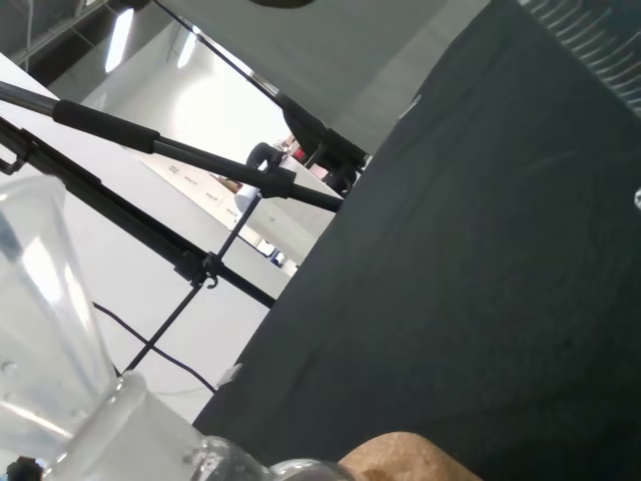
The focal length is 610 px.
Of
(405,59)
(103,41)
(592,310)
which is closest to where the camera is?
(592,310)

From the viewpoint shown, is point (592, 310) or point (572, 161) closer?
point (592, 310)

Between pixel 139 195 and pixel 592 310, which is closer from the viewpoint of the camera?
pixel 592 310

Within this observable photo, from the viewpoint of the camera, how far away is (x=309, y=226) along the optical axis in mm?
2587

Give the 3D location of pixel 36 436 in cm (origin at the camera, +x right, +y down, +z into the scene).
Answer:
(-5.6, 3.8, 12.0)

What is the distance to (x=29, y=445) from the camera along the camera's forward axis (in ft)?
0.396

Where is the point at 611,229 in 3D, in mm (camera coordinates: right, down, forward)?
(91, -4, 195)

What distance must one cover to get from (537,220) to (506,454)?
109 mm

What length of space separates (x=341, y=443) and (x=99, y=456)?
0.157m

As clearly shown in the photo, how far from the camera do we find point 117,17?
6.625 m

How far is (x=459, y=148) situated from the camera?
1.404ft

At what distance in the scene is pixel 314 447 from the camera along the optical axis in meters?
0.281

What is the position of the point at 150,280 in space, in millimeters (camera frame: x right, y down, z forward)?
(-619, 138, 2203)

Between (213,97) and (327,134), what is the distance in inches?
145.76

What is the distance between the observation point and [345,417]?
0.900ft

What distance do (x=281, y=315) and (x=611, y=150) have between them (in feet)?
1.237

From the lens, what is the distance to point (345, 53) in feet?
6.471

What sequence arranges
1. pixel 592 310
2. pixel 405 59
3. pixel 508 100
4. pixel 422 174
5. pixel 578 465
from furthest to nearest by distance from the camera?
pixel 405 59 → pixel 422 174 → pixel 508 100 → pixel 592 310 → pixel 578 465

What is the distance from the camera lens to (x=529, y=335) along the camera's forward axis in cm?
19.4

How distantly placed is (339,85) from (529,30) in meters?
1.644

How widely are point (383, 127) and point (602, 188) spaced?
1979mm

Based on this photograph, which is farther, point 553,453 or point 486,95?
point 486,95

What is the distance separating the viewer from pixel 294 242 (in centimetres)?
263.4
